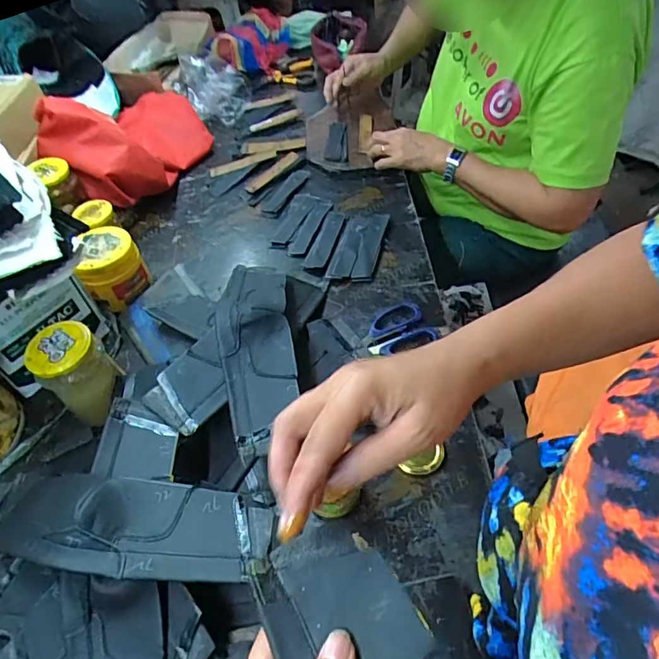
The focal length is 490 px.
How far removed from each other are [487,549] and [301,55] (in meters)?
1.179

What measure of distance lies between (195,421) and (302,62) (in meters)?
1.002

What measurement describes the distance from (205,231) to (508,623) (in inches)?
27.70

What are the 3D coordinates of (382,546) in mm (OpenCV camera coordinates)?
(55, 227, 507)

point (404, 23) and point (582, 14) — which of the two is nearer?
point (582, 14)

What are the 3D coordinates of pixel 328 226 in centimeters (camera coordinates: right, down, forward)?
(-0.2, -17.2, 81.3)

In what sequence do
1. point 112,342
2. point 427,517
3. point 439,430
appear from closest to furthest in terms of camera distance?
point 439,430 → point 427,517 → point 112,342

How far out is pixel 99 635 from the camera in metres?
0.427

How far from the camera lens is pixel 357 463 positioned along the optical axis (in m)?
0.267

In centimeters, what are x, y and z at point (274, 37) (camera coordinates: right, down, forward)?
(-13.4, -71.7, 119.6)

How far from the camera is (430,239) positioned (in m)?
0.932

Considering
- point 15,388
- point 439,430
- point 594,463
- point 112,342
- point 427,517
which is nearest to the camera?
point 594,463

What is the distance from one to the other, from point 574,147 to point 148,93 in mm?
849

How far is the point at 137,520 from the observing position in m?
0.445

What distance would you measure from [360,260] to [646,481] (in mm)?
578

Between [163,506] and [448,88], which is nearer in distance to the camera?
[163,506]

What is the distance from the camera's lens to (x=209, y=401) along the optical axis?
54.1cm

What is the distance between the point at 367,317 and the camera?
0.694 meters

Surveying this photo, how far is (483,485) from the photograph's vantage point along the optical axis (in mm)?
535

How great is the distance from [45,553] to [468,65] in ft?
2.901

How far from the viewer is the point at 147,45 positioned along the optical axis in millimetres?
1138

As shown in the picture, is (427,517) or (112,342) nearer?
(427,517)

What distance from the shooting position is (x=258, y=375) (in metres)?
0.561
